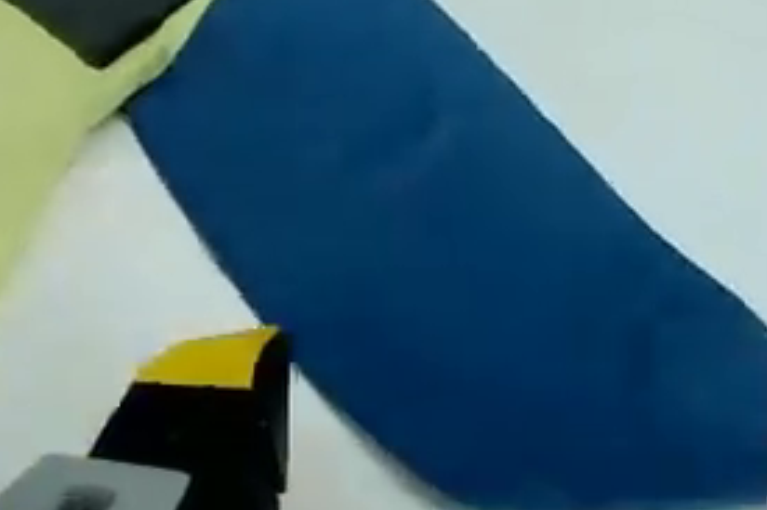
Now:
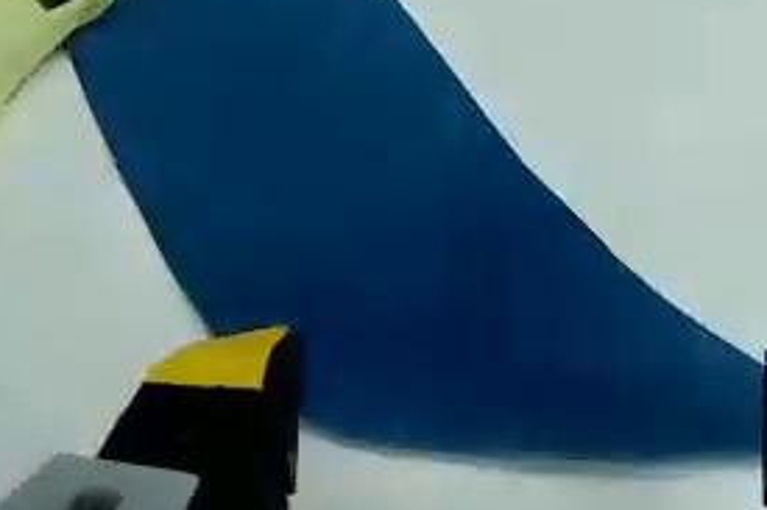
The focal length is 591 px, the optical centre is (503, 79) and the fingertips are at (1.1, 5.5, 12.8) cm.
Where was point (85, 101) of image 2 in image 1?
[157, 177]
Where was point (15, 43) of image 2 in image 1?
[64, 106]
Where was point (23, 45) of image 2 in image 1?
[74, 110]
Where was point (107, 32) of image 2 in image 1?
[170, 96]
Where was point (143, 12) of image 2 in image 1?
[209, 73]
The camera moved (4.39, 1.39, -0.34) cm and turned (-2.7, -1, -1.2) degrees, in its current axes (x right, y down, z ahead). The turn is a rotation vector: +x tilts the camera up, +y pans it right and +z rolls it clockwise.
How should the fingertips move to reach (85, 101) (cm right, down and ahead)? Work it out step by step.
Same point in image 1: (157, 177)
Lens distortion: too large to triangulate
Estimated depth ≈ 18.8 cm
Right of the camera ≈ -16.3 cm
Down from the camera ≈ 0.9 cm
From the fingertips = (right, down, depth) - fingertips = (-16.3, 0.9, 18.8) - (1.1, 5.5, 12.8) = (-17.4, -4.6, 6.0) cm
Would the fingertips close on that exact spot? no
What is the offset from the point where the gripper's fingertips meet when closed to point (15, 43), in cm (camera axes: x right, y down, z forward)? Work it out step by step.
Same point in image 1: (64, 106)
Lens distortion: too large to triangulate
Estimated depth ≈ 19.3 cm
Right of the camera ≈ -21.4 cm
Down from the camera ≈ -1.6 cm
From the fingertips = (right, down, depth) - fingertips = (-21.4, -1.6, 19.3) - (1.1, 5.5, 12.8) = (-22.5, -7.1, 6.5) cm
Would the fingertips close on that exact spot? no
